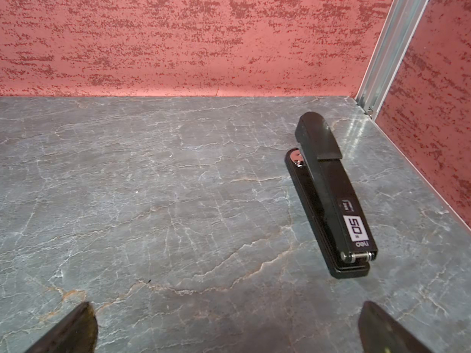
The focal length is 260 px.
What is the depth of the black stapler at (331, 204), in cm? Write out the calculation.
Physical size ~ 14.6 cm
Edges: (298, 121), (361, 276)
Size in the image = sqrt((361 - 298)**2 + (276 - 121)**2) = 167 px
Depth = focal length * physical size / size in the image = 260 * 14.6 / 167 = 22.7 cm
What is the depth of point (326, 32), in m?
0.399
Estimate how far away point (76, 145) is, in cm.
31.2
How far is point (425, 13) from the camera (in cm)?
36.3
